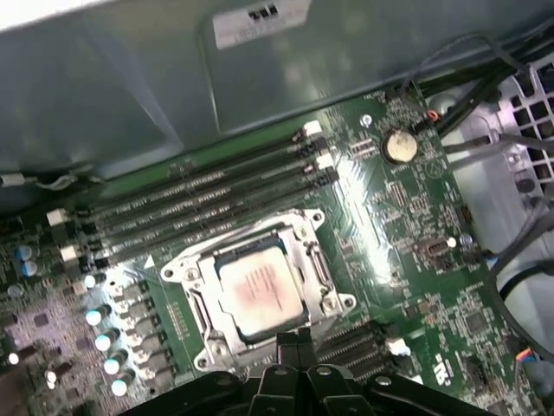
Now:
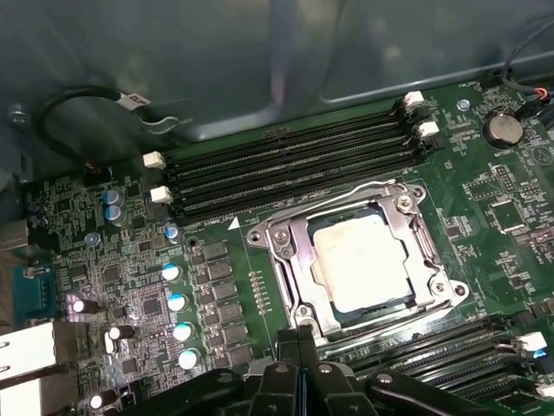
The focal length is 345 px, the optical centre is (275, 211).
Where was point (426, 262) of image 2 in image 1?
[320, 284]
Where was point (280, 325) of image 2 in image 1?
[197, 347]
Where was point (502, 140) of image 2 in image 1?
[397, 160]
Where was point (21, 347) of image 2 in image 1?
out of view
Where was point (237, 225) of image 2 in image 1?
[152, 264]
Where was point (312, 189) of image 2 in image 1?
[220, 222]
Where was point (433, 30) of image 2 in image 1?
[320, 76]
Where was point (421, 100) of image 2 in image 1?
[317, 131]
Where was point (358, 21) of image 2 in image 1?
[235, 90]
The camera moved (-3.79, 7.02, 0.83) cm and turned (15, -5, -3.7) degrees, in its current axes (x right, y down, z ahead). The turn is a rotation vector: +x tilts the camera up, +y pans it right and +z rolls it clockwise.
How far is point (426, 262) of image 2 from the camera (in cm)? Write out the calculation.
In image 1: (320, 284)
Lens distortion: small
With the camera's turn undone = (320, 284) rotated by (-15, 5, 3.7) degrees = (349, 393)
Disparity in y = 393 - 262 = 131 px
Pixels from centre = 393 - 211 = 182 px
Depth = (focal length * move down - pixels from centre * move ahead) / disparity = (345 * 7.02 - 182 * 0.83) / 131 = (2421.9 - 151.06) / 131 = 2270.84 / 131 = 17.3 cm
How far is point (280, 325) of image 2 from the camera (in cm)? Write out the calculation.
In image 1: (197, 347)
Lens distortion: small
With the camera's turn undone = (197, 347) rotated by (-15, 5, 3.7) degrees = (206, 457)
Disparity in y = 457 - 325 = 132 px
Pixels from centre = 457 - 211 = 246 px
Depth = (focal length * move down - pixels from centre * move ahead) / disparity = (345 * 7.02 - 246 * 0.83) / 132 = (2421.9 - 204.18) / 132 = 2217.72 / 132 = 16.8 cm
